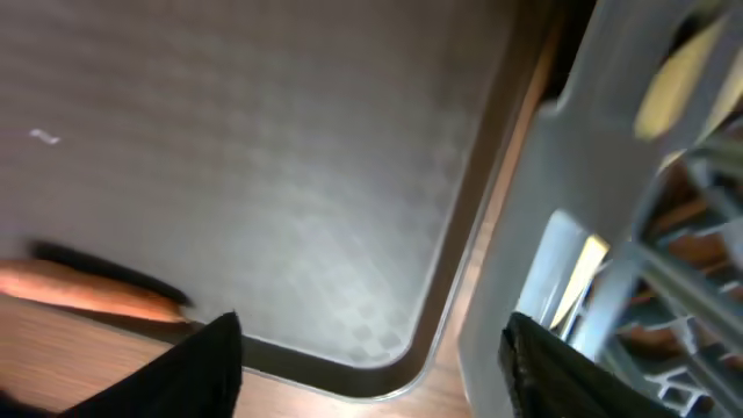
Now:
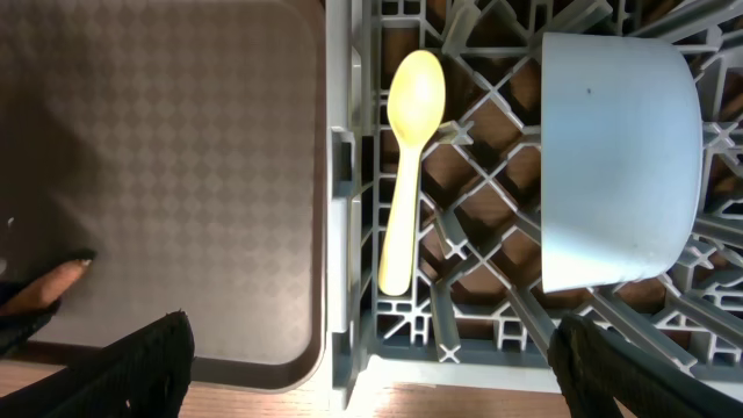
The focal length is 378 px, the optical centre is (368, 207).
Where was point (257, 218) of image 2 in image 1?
[375, 198]
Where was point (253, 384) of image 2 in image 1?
[327, 385]
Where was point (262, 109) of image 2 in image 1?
[420, 52]
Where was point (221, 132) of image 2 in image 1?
[352, 73]
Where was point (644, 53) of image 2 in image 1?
out of view
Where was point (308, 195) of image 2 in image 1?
[453, 182]
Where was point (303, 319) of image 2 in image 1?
[405, 327]
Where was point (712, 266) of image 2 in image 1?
out of view
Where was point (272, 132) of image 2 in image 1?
[425, 88]
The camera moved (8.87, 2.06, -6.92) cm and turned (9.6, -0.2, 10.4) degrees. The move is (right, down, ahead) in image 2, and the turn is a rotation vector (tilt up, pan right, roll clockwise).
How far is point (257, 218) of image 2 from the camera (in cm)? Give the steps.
Match in image 1: (375, 198)
Lens distortion: small
With the camera's turn undone = (375, 198) rotated by (-9.6, 0.2, -10.4) degrees = (380, 260)
Shift in x = 380 - 257 = 123 px
Pixels from centre = 380 - 368 = 12 px
Depth = (focal length * move right - pixels from centre * move ahead) / shift = (378 * 8.87 - 12 * (-6.92)) / 123 = (3352.86 - (-83.04)) / 123 = 3435.9 / 123 = 27.9 cm
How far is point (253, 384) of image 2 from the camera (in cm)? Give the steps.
Match in image 1: (327, 385)
Lens distortion: small
With the camera's turn undone = (327, 385) rotated by (-9.6, 0.2, -10.4) degrees = (366, 475)
Shift in x = 366 - 253 = 113 px
Pixels from centre = 366 - 368 = -2 px
Depth = (focal length * move right - pixels from centre * move ahead) / shift = (378 * 8.87 - (-2) * (-6.92)) / 113 = (3352.86 - 13.84) / 113 = 3339.02 / 113 = 29.5 cm
